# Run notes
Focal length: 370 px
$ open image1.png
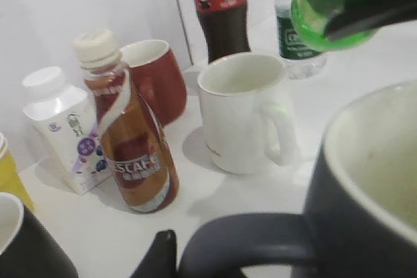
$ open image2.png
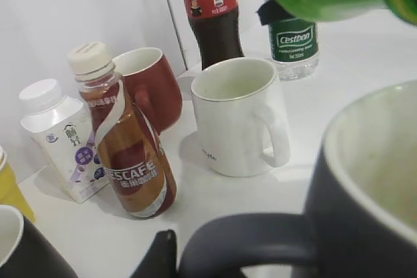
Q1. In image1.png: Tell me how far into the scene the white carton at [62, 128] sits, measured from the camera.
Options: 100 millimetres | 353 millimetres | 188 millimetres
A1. 353 millimetres

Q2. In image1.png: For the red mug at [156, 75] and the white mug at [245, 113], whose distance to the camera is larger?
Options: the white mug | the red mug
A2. the red mug

